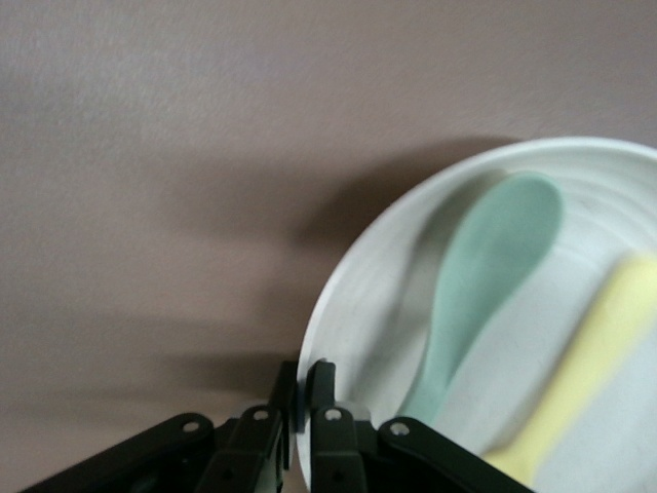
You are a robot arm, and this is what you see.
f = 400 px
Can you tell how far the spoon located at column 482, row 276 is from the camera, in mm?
162 mm.
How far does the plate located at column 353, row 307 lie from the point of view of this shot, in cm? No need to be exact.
16 cm.
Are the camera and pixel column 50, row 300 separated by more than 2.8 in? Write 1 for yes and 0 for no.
1
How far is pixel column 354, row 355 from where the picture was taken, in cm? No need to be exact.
16 cm.
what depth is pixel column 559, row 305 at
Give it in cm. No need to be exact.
17 cm.
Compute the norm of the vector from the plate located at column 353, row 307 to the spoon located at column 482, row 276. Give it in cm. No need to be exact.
5 cm.
